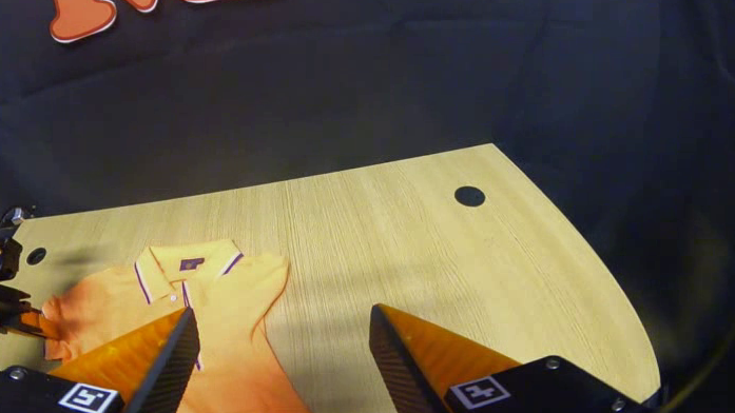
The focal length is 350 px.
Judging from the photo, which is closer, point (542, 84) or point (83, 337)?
point (83, 337)

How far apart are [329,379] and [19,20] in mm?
682

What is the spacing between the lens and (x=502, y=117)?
1.960 ft

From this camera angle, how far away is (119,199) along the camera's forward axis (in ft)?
1.69

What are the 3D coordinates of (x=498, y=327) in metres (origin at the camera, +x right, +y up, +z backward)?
(0.164, -0.162, -0.359)

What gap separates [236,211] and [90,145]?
291 millimetres

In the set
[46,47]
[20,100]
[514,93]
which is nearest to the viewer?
[46,47]

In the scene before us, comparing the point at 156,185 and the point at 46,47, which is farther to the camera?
the point at 156,185

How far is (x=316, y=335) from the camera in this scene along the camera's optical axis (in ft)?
1.16

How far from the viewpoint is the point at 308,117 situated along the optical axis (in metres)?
0.49

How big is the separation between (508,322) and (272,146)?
1.488ft

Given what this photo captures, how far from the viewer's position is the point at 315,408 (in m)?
0.28

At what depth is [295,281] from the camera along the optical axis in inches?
16.38

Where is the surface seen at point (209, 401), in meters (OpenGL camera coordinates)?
(-0.142, -0.239, -0.269)

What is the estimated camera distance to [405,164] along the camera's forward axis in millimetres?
625

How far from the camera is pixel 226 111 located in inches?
17.51

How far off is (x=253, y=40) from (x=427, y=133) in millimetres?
342
